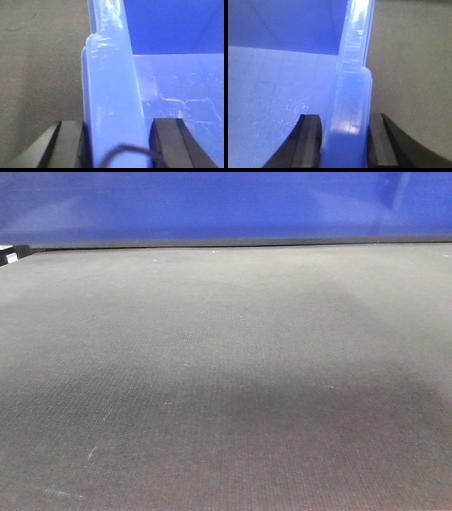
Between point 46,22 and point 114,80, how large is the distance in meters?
0.627

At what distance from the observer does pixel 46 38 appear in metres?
0.648

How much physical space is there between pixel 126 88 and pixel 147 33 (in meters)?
0.213

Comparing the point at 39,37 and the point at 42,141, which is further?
the point at 39,37

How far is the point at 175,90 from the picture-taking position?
1.061ft

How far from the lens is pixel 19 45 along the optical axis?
2.036ft

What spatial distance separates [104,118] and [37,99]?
0.454 meters

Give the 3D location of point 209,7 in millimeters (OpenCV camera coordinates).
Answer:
(104, -82, 280)

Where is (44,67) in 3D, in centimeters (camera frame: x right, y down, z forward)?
(-14.8, -3.7, 58.5)

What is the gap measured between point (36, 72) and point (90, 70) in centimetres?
48.7

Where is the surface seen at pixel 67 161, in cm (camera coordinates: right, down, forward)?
(-1.4, 2.3, 8.4)

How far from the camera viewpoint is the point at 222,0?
10.70 inches

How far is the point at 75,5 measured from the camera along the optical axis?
74.9 cm

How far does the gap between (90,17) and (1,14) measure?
2.071 ft

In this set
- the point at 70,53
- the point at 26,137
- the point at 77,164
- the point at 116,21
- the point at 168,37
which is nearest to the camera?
the point at 77,164

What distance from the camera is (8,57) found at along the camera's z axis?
0.593 meters

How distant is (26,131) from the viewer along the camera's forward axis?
0.481m

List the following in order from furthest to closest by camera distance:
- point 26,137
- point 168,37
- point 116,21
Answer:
point 26,137
point 168,37
point 116,21

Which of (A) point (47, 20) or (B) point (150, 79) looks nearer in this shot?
(B) point (150, 79)

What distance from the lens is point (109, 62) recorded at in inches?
4.46

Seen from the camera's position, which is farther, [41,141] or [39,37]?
[39,37]

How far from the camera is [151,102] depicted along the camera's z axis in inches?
12.16

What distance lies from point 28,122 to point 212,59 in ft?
1.091
